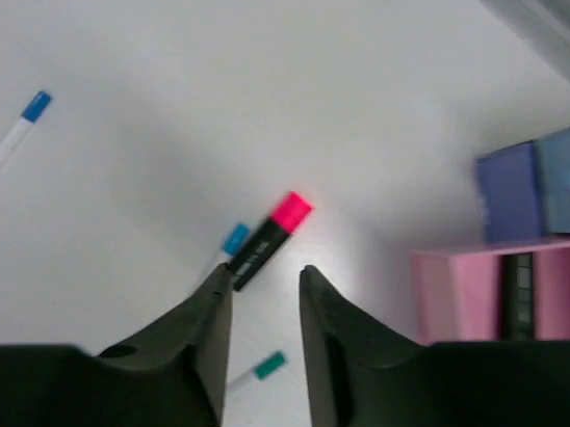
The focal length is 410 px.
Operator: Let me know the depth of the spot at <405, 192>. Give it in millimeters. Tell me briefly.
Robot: It's about 395 mm away.
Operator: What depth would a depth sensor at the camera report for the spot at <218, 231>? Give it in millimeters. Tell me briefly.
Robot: 381 mm from the camera.
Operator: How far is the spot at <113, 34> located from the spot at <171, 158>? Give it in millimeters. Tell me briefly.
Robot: I'd say 130 mm.
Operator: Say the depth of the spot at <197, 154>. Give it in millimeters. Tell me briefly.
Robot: 382 mm from the camera.
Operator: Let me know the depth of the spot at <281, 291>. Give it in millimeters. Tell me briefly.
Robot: Its depth is about 384 mm.
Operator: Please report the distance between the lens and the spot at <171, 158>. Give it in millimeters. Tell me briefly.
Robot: About 381 mm from the camera.
